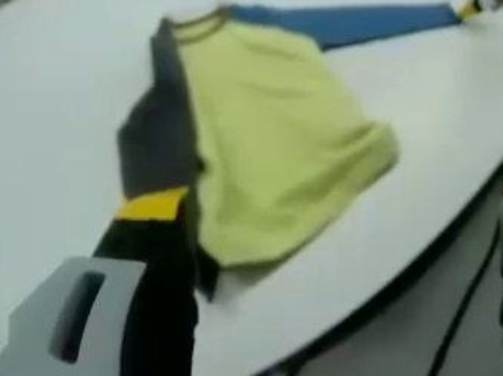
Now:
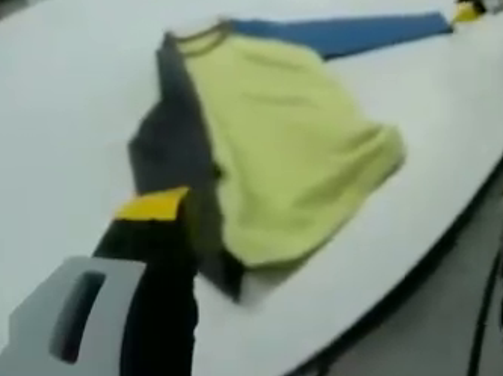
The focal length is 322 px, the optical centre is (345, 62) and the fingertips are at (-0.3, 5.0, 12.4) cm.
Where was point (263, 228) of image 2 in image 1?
[242, 226]
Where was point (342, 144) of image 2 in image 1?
[334, 140]
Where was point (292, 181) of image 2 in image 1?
[278, 178]
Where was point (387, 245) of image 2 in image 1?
[372, 249]
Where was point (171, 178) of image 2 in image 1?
[158, 171]
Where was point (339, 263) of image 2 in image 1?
[321, 263]
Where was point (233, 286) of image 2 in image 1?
[208, 285]
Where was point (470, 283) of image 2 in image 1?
[459, 284]
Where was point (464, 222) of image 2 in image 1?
[464, 220]
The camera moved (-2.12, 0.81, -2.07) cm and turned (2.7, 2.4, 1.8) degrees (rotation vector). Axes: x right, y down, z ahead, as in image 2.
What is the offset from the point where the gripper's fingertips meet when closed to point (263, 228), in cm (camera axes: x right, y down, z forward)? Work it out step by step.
Same point in image 1: (242, 226)
Lens distortion: too large to triangulate
Depth ≈ 26.7 cm
Right of the camera ≈ -7.7 cm
Down from the camera ≈ 15.7 cm
Offset = (right, down, depth) − fingertips = (-7.7, 15.7, 26.7) − (-0.3, 5.0, 12.4) = (-7.4, 10.7, 14.3) cm
Is that point where the fingertips would close? no
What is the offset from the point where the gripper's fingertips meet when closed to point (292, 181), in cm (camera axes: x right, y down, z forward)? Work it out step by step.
Same point in image 1: (278, 178)
Lens distortion: small
Without the rotation = (278, 178) rotated by (-2.7, -2.4, -1.8) degrees = (266, 199)
Disparity in x = 266 − 292 = -26 px
Pixels from centre = 266 − 345 = -79 px
Depth = (focal length × move right − pixels from centre × move ahead) ÷ disparity = (322 × (-2.12) − (-79) × (-2.07)) ÷ (-26) = (-682.64 − 163.53) ÷ (-26) = -846.17 ÷ (-26) = 32.5 cm
Right of the camera ≈ -5.7 cm
Down from the camera ≈ 12.9 cm
Offset = (right, down, depth) − fingertips = (-5.7, 12.9, 32.5) − (-0.3, 5.0, 12.4) = (-5.4, 7.9, 20.1) cm
Is that point where the fingertips would close? no
